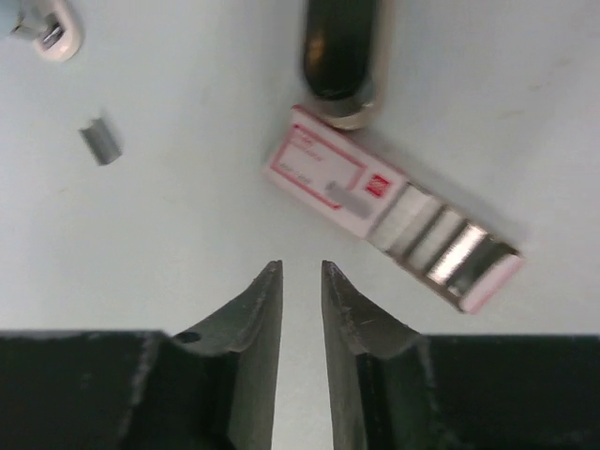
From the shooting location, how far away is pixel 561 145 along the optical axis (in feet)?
0.549

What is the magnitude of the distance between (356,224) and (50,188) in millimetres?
213

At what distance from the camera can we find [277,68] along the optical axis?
0.194m

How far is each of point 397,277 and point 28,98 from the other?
0.262 m

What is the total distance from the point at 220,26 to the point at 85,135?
112 millimetres

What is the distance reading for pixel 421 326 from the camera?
202 millimetres

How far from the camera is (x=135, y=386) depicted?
0.101 ft

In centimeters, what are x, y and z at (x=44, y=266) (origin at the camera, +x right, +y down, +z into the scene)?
(-19.1, 2.9, 26.7)

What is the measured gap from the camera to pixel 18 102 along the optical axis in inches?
9.57

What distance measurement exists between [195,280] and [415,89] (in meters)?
0.169

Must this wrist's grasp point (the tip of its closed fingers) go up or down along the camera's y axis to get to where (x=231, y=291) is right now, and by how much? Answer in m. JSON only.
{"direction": "down", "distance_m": 0.023}

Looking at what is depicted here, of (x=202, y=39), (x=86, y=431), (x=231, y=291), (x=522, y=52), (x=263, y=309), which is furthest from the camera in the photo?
(x=231, y=291)

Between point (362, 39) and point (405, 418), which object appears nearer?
point (405, 418)

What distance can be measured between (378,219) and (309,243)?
0.043 metres

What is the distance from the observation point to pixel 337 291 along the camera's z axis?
0.107 metres

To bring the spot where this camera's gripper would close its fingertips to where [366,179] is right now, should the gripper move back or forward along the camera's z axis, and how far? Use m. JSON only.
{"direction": "forward", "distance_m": 0.031}

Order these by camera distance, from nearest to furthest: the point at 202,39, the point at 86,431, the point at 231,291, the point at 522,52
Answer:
the point at 86,431 < the point at 522,52 < the point at 202,39 < the point at 231,291

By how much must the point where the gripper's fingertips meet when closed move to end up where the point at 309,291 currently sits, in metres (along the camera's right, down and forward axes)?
(0.004, 0.020, 0.065)

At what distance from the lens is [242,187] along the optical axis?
0.696 ft

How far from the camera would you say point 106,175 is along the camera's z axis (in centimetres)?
23.6

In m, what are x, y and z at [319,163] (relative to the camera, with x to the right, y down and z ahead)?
(0.007, -0.032, 0.185)

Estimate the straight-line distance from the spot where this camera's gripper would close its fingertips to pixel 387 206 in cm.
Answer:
6.0

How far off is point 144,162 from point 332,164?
121 millimetres

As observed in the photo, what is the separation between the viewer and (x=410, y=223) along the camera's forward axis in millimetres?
185

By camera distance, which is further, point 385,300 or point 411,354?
point 385,300

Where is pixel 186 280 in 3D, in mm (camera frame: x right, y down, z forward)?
(-76, 34, 235)

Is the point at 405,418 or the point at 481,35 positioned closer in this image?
the point at 405,418
